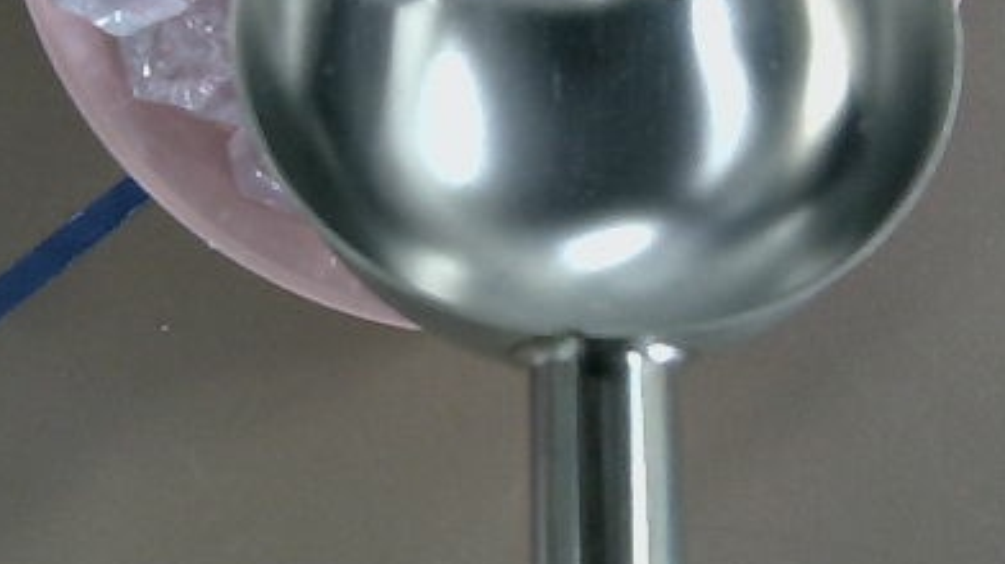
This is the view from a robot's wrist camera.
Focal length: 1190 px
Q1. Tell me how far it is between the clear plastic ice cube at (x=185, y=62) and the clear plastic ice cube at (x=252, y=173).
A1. 2.9 cm

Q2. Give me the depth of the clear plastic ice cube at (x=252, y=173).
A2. 27.0 cm

